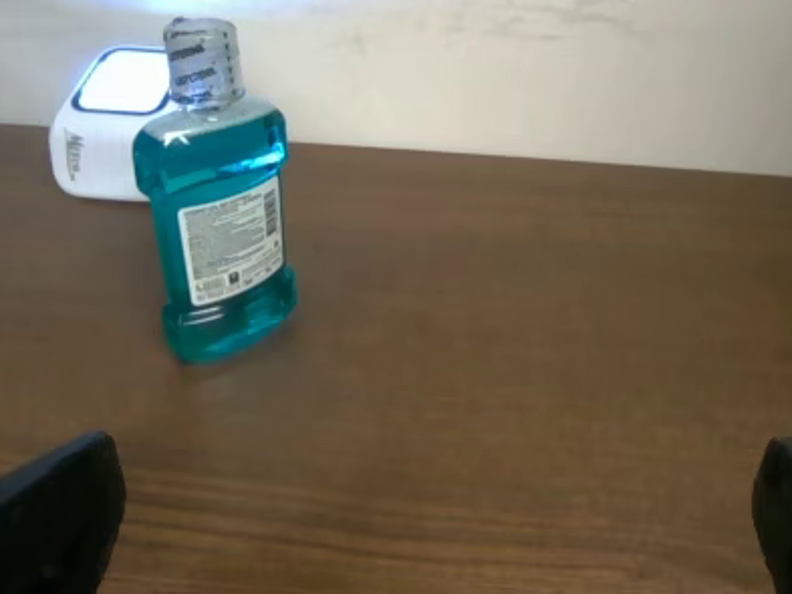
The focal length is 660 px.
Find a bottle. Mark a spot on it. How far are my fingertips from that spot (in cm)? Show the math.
Where the fingertips would meet: pixel (434, 469), depth ≈ 9.5 cm
Bottle: pixel (210, 150), depth ≈ 30.5 cm
Ahead = object depth - fingertip depth = 30.5 - 9.5 = 21.0 cm
Right of the fingertips ≈ -10.5 cm
Down from the fingertips ≈ -7.2 cm
Distance = √(ahead² + right² + down²) = √(21.0² + (-10.5)² + (-7.2)²) = 24.6 cm
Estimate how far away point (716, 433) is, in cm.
33.1
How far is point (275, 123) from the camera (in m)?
0.328
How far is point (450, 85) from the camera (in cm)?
61.1
